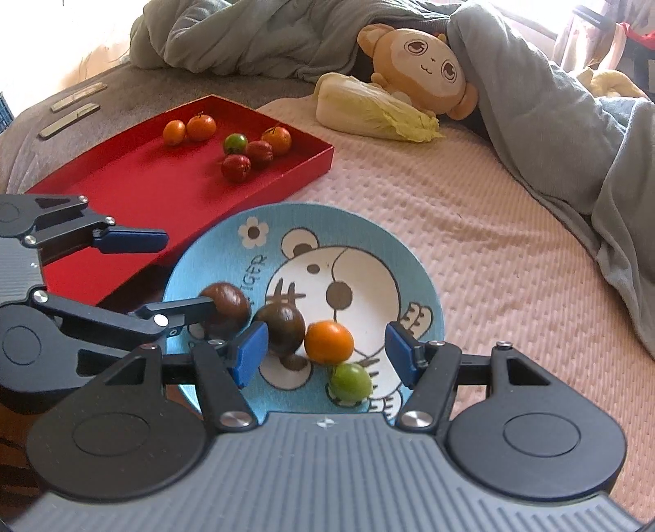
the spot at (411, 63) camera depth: 16 inches.
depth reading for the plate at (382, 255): 10 inches.
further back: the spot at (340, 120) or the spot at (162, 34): The spot at (162, 34).
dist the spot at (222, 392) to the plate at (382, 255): 8 inches.
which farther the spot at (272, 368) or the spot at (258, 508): The spot at (272, 368).
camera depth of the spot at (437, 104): 18 inches.
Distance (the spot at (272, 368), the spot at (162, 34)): 30 inches.
